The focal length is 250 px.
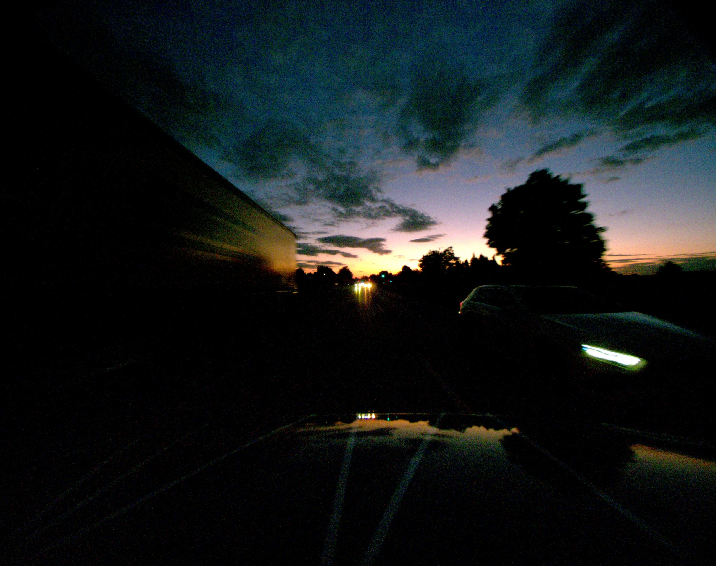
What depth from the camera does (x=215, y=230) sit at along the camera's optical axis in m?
5.44

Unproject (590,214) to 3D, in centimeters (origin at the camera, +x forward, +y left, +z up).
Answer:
(2487, -2283, 704)

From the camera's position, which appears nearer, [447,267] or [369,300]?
[369,300]

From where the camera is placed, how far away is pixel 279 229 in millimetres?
9709

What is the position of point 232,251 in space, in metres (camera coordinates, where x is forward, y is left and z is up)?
(6.15, 3.11, 0.83)

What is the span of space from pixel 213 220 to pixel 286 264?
532 centimetres

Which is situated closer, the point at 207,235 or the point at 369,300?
the point at 207,235

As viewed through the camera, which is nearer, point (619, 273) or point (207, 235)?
point (207, 235)

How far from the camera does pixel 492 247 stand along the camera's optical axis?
3397cm

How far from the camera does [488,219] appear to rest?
33.1 m

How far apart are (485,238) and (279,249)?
1166 inches

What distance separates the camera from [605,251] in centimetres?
2357

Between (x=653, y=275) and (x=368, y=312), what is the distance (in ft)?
345

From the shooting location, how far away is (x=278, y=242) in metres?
9.68

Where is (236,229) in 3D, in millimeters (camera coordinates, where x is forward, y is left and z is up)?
(6313, 3088, 1413)

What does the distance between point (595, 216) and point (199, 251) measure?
34315 millimetres

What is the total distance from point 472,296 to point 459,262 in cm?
6097

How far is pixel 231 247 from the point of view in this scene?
614cm

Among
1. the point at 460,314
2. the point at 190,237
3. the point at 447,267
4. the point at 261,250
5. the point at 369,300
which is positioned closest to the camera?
the point at 190,237

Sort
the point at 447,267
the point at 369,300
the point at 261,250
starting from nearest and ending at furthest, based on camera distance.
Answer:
the point at 261,250 < the point at 369,300 < the point at 447,267

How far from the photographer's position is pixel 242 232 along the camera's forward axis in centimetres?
664

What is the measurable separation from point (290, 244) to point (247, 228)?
4479 millimetres

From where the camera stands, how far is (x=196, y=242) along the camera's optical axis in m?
4.81
